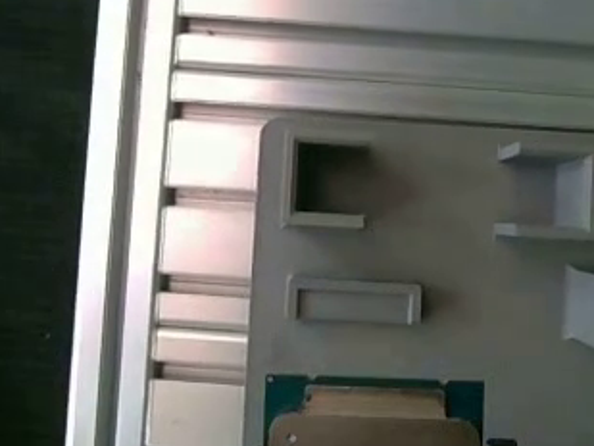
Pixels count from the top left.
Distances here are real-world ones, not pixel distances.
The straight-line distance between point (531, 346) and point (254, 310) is 12.5cm.
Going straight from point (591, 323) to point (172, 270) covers 18.5cm.
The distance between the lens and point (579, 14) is 34.6cm.
